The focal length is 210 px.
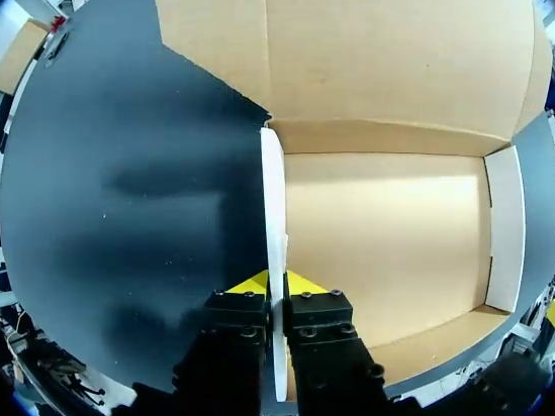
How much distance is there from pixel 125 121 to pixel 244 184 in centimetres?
11.1

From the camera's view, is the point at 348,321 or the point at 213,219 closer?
the point at 348,321

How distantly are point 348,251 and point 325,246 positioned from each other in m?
0.015

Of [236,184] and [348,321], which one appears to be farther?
[236,184]

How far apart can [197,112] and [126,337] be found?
185 millimetres

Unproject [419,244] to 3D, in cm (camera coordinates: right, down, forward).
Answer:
(9.4, 2.6, 11.8)

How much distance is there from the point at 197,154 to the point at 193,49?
2.71 inches

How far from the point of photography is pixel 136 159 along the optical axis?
123 millimetres

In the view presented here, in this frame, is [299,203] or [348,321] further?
[299,203]

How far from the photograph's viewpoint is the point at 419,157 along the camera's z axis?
0.382 feet

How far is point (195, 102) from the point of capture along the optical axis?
12.4 centimetres

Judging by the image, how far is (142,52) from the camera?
0.420 feet

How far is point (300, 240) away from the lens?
12.5cm

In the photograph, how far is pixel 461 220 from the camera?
0.115 m

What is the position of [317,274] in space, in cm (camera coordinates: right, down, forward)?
(2.5, 4.1, 12.6)

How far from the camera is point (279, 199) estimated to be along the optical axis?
8.9cm

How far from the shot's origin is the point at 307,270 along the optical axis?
12.6 cm

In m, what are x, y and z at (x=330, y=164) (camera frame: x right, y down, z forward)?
(0.032, -0.026, 0.124)

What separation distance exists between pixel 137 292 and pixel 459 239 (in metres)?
0.236

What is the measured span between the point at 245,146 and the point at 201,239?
0.061 metres

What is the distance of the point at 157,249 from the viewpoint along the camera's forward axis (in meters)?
0.120
